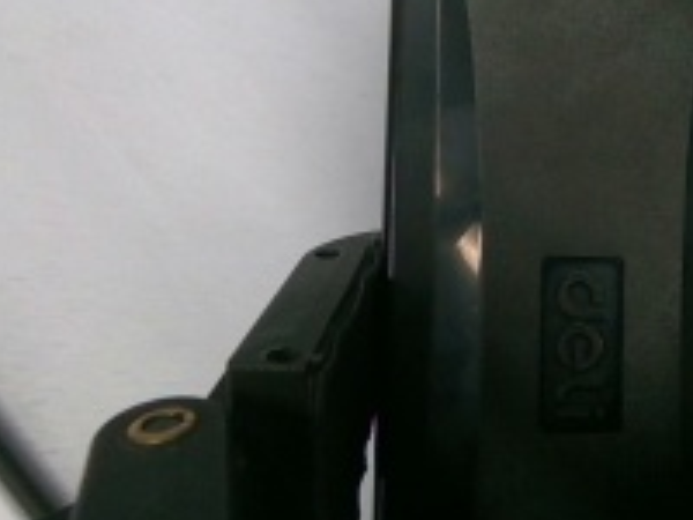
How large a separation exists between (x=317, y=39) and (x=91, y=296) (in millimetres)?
61

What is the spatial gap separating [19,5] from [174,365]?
75mm

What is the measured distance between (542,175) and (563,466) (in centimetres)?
3.1

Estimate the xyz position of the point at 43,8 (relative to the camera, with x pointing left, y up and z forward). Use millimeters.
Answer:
(56, 48, 153)

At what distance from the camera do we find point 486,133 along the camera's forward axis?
0.264 ft

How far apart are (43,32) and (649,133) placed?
0.393 feet

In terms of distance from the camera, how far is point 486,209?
0.263 feet

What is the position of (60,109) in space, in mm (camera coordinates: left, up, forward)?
(52, 28, 150)

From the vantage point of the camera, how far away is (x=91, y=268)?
146mm

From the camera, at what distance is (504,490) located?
7.8 cm

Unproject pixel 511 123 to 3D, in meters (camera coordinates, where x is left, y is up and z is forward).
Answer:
(-0.018, 0.015, 0.080)

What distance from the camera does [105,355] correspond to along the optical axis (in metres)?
0.144

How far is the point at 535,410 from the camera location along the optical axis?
0.254ft

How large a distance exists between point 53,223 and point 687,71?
0.378 feet

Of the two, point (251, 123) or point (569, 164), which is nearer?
point (569, 164)

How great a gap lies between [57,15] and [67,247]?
4.4cm

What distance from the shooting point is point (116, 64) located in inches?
5.86

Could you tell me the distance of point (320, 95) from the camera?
14.0cm

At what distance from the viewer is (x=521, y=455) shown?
0.254 ft

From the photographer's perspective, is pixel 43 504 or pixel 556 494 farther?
pixel 43 504
